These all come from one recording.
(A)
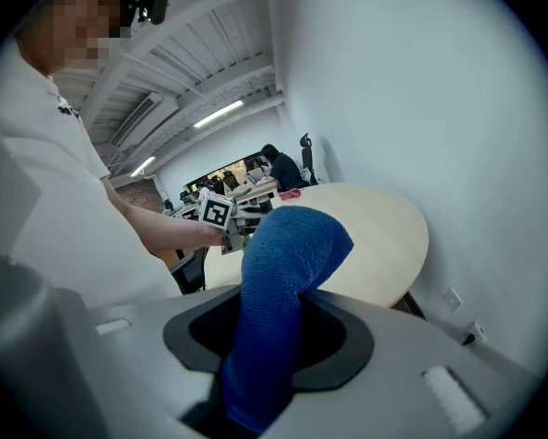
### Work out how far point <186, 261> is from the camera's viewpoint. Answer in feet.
2.2

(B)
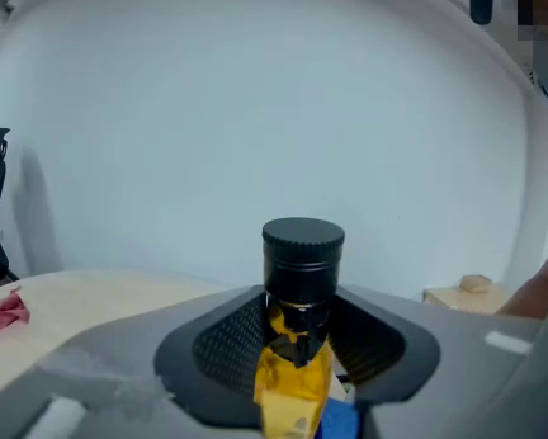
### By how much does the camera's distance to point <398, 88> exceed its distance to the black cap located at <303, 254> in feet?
1.8

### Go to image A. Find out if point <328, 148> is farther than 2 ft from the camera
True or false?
True.

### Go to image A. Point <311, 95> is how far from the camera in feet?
4.1

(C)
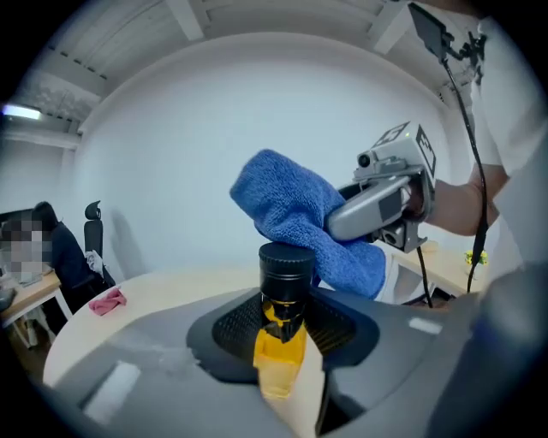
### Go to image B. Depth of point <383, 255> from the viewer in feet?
2.8

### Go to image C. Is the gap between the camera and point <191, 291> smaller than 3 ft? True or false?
True.

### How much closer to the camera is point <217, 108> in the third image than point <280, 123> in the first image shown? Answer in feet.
9.5

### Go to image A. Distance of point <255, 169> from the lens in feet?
7.2

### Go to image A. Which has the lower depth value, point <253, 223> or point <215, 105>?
point <253, 223>

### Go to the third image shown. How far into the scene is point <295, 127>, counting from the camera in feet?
2.2

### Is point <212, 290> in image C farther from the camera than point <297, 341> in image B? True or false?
True.

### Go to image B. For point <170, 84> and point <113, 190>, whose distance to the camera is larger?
point <113, 190>

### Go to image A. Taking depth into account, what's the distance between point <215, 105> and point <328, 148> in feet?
10.8

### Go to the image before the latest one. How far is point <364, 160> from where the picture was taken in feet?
2.4

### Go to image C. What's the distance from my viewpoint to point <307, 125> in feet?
2.2

